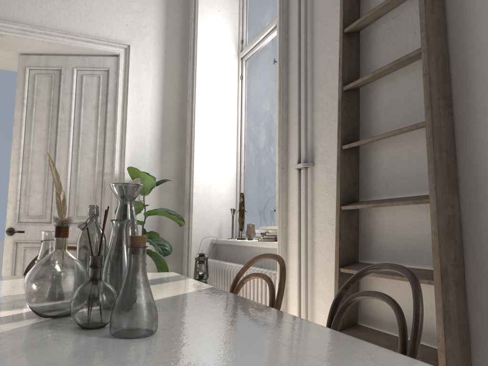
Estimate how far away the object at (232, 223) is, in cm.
397.1
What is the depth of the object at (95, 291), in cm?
99.4
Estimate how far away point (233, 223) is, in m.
4.053
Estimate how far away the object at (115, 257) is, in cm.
123.1
